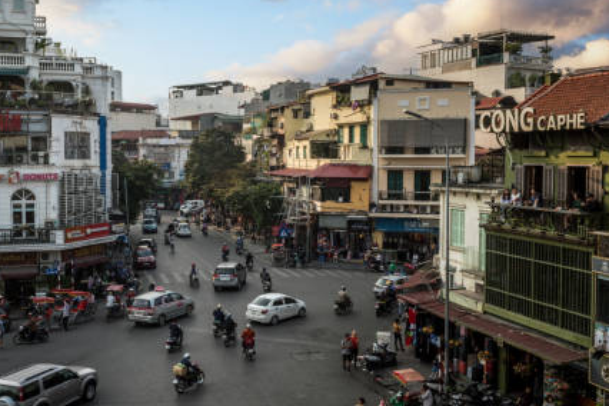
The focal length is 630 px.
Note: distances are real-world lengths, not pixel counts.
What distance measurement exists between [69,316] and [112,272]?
10498 mm

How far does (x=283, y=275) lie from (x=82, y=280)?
46.1 ft

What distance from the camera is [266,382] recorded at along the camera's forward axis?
22.4m

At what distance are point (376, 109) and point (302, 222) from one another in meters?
11.8

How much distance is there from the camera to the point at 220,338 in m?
28.3

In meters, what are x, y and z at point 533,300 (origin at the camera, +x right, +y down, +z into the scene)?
(7.37, 3.15, 20.91)

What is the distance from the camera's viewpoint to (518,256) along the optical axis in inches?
848

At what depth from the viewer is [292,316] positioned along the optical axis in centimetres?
3194

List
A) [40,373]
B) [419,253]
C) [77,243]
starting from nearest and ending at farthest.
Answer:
[40,373] < [77,243] < [419,253]

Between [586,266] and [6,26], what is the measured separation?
134ft

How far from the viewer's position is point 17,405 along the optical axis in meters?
17.4

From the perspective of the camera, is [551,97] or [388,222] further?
[388,222]

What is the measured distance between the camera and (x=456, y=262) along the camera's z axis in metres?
26.5

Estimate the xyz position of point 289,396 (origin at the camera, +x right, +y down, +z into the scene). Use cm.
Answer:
(-51, 645, 2112)

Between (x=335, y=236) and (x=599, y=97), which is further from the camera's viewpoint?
(x=335, y=236)

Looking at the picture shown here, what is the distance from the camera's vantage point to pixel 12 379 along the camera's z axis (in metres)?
18.0

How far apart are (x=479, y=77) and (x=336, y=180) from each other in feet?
64.6

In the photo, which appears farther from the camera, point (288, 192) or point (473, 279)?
point (288, 192)

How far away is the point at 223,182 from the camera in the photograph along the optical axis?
75059 mm

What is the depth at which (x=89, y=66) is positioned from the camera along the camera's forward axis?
46091 millimetres

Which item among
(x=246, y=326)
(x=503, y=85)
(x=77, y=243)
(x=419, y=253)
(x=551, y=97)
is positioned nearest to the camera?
(x=551, y=97)

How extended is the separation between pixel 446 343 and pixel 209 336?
11401 mm

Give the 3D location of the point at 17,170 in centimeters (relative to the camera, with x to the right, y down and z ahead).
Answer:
(-1660, -186, 3552)
